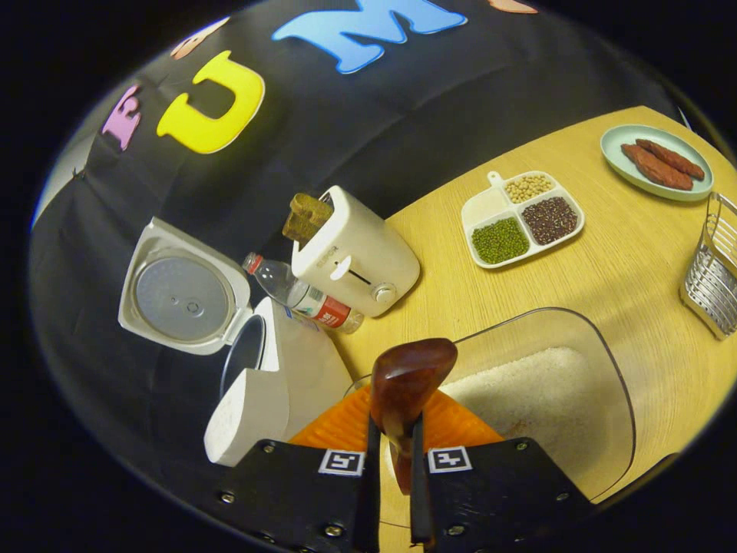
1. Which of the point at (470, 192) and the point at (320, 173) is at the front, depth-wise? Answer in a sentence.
Between the point at (320, 173) and the point at (470, 192), the nearer to the camera turns out to be the point at (470, 192).
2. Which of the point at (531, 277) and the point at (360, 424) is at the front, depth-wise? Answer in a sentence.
Between the point at (360, 424) and the point at (531, 277), the nearer to the camera turns out to be the point at (360, 424).
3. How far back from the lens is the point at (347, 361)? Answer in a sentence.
The distance between the lens and the point at (347, 361) is 0.397 meters.
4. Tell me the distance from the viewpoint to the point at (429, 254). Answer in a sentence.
In this image, the depth of the point at (429, 254) is roughly 0.395 meters.
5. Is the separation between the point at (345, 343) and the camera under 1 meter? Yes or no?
Yes.
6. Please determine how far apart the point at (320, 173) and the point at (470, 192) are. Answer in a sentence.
From the point at (320, 173) to the point at (470, 192) it is 0.334 meters.
